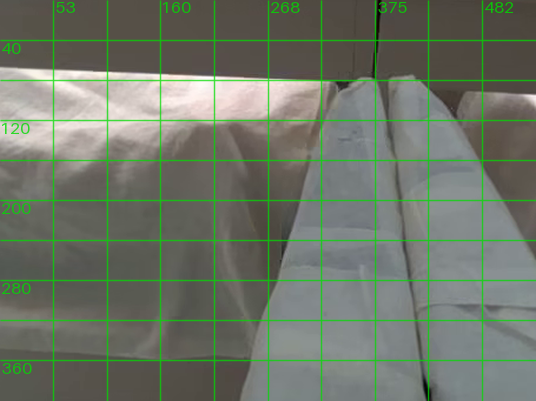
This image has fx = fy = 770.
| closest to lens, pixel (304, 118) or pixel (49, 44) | Pixel (49, 44). |
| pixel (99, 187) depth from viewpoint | 34 inches. |
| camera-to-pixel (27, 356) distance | 37 inches. |
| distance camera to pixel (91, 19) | 22 inches. |
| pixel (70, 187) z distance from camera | 34 inches. |
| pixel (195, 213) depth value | 33 inches. |
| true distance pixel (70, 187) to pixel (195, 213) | 6 inches. |
